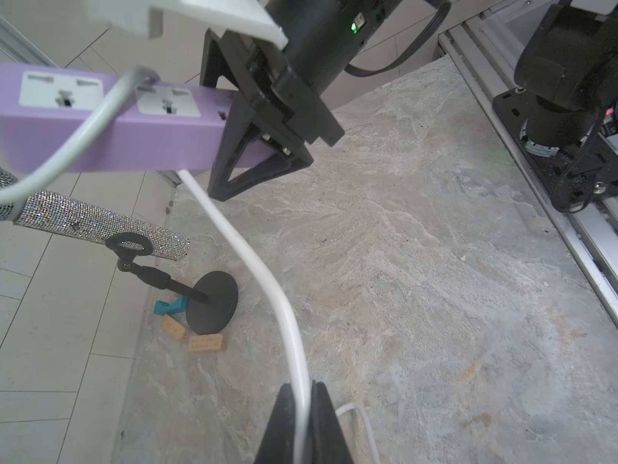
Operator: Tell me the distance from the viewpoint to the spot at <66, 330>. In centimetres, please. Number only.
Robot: 43.4
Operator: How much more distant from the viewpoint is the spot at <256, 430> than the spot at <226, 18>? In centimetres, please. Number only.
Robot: 22.0
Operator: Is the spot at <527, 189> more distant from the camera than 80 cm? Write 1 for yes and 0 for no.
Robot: 0
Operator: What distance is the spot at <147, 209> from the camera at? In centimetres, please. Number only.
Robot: 64.1
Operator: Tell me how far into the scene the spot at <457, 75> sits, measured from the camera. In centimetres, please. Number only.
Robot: 49.6
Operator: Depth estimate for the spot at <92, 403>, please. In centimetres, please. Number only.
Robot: 43.5
